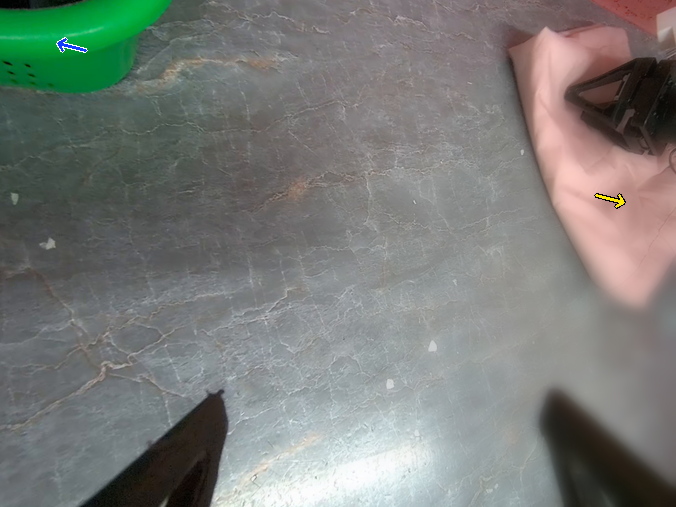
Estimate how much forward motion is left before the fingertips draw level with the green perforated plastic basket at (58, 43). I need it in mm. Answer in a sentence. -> The gripper's remaining advance to be level with the green perforated plastic basket at (58, 43) is 79 millimetres.
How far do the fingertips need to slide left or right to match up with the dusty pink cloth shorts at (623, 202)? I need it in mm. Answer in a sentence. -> The sideways correction needed to align the end effector with the dusty pink cloth shorts at (623, 202) is 308 millimetres to the right.
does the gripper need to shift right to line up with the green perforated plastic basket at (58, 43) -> no
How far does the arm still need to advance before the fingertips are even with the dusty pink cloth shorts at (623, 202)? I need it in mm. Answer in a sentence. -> The dusty pink cloth shorts at (623, 202) lie ahead of the gripper tips, along the gripper axis, by 311 millimetres.
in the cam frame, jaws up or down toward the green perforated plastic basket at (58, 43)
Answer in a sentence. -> From the wrist cam's viewpoint, getting the tool on the green perforated plastic basket at (58, 43) means going up.
